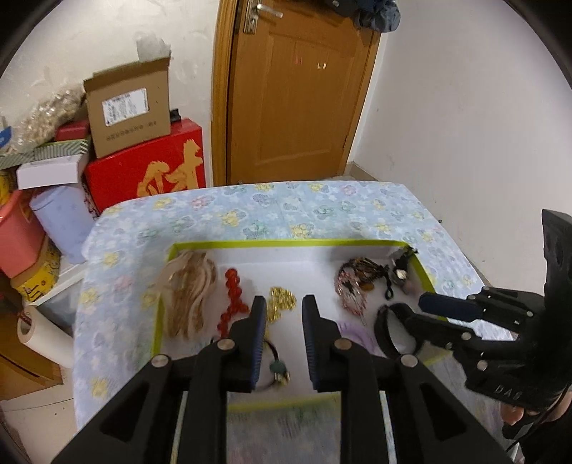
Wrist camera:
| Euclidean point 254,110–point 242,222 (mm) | 712 |
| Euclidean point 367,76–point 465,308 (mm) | 1338 |
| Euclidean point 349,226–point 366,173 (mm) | 1250 |
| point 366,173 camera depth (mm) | 1366 |
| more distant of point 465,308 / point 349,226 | point 349,226 |
